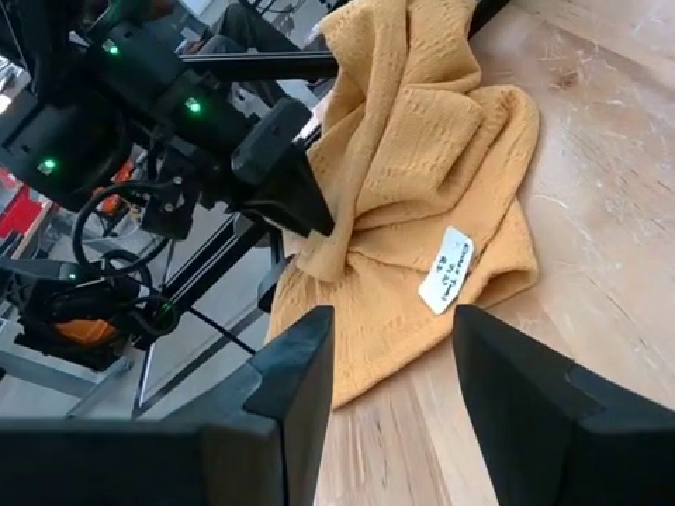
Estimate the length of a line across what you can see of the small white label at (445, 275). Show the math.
Physical size ≈ 4.9 cm
Edge pixels: (430, 309), (465, 235)
Apparent size = √((465 − 430)² + (309 − 235)²) = 82 px
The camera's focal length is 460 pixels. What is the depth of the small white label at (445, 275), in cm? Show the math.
Distance from the camera = focal length × physical size ÷ apparent size = 460 × 4.9 ÷ 82 = 27.5 cm
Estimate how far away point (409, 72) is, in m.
0.332
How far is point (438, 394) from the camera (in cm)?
25.2
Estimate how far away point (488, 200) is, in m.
0.290
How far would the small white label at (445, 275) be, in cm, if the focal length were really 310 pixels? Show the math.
Distance from the camera = focal length × physical size ÷ apparent size = 310 × 4.9 ÷ 82 = 18.5 cm
